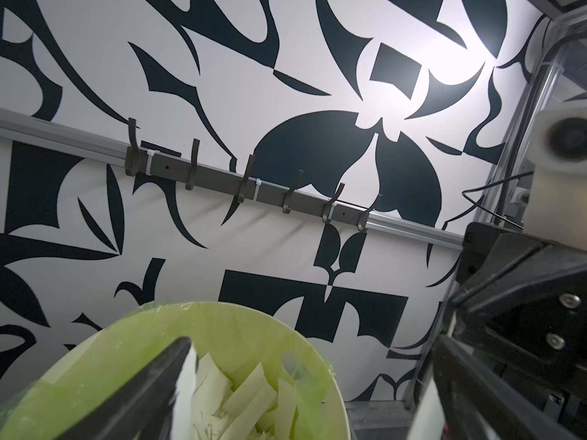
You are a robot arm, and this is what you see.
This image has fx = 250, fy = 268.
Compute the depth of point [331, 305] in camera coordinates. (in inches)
It's 21 inches away.

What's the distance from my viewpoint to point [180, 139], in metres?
0.40 metres, roughly.

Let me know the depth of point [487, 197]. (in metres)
0.54 metres from the camera.

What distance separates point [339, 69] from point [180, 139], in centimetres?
Best guess: 29 centimetres.

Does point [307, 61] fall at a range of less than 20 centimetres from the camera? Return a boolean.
false

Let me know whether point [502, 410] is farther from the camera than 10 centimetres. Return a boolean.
false

